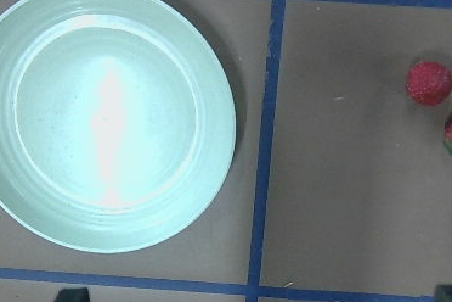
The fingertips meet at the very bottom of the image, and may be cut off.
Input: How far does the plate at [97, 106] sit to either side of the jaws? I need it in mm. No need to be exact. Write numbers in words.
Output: left one hundred seven millimetres
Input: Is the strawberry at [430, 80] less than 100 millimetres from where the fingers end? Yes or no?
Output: no
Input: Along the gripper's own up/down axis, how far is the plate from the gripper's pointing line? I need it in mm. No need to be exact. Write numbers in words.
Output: up twenty-three millimetres
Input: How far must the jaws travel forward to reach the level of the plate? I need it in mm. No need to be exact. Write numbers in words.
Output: two hundred sixty-six millimetres
